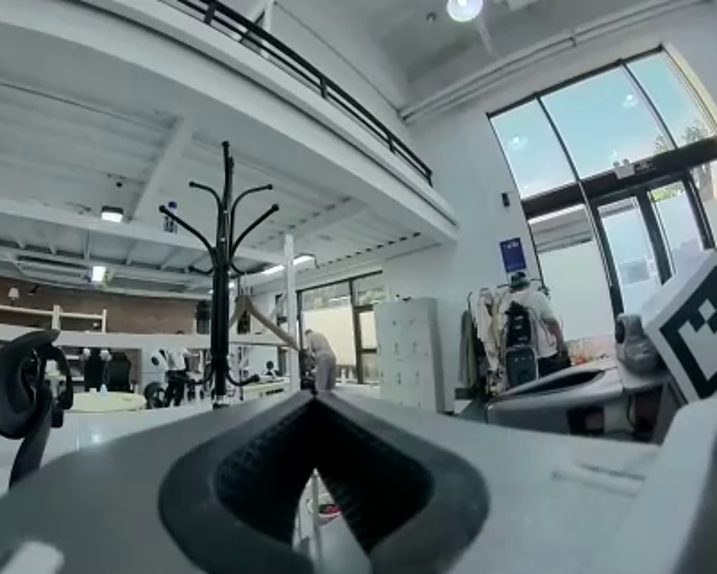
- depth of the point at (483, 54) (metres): 3.36
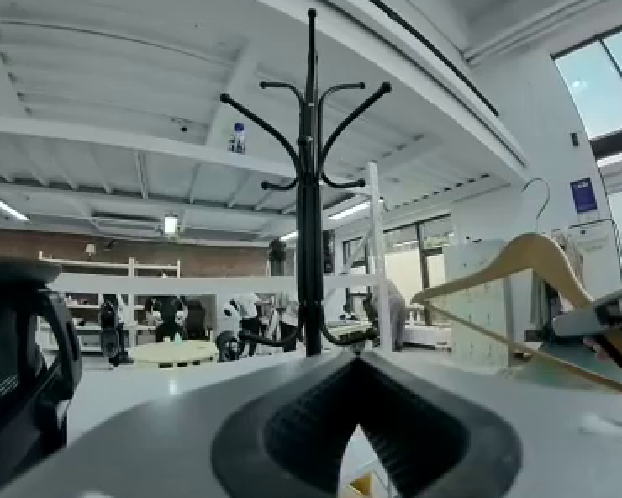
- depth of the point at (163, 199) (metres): 1.20
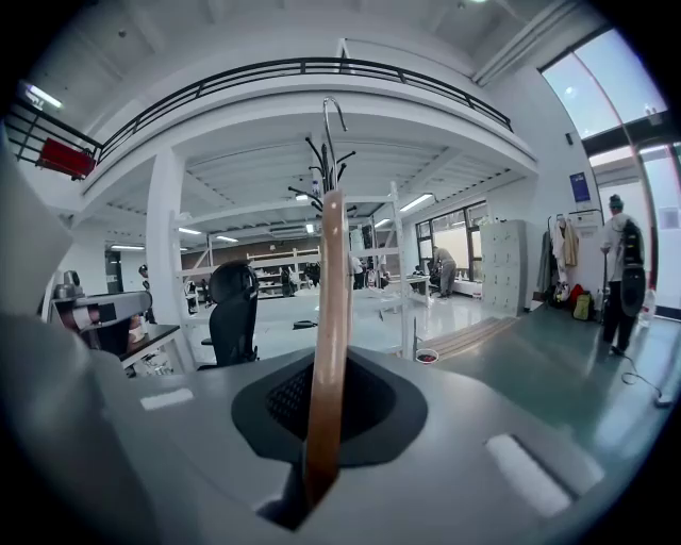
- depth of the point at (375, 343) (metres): 1.37
